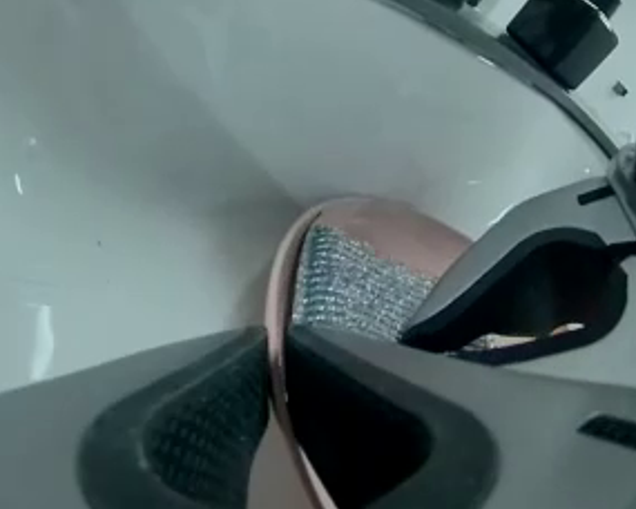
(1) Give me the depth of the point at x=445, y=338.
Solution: 161 millimeters
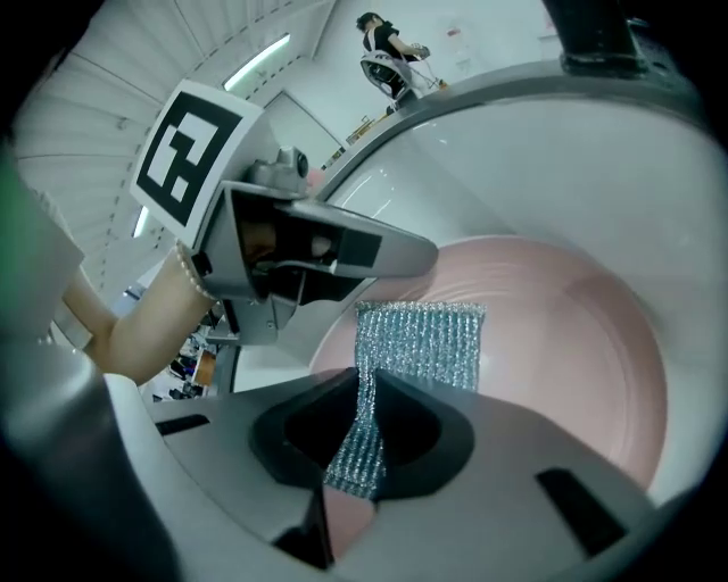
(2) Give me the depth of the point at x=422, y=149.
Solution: 149 millimeters
